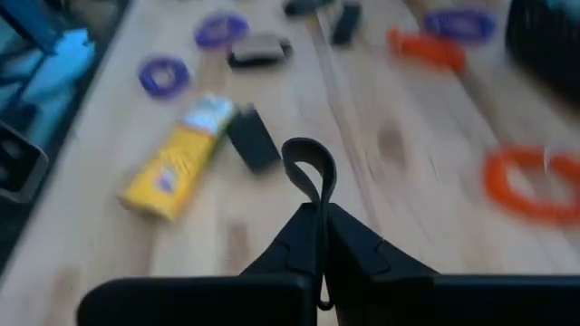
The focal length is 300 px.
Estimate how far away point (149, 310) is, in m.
0.04
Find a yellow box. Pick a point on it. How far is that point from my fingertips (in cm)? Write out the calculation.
Where the fingertips would meet: pixel (324, 212), depth: about 10.9 cm
Yellow box: pixel (177, 167), depth: about 18.6 cm
Ahead = object depth - fingertip depth = 18.6 - 10.9 = 7.7 cm
Right of the fingertips: about -8.5 cm
Down from the fingertips: about -1.5 cm
Straight-line distance = sqrt(ahead^2 + right^2 + down^2) = sqrt(7.7^2 + (-8.5)^2 + (-1.5)^2) = 11.6 cm
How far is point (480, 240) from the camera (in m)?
0.15
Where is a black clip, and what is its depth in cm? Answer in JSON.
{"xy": [255, 139], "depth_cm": 18.3}
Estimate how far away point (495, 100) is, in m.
0.20
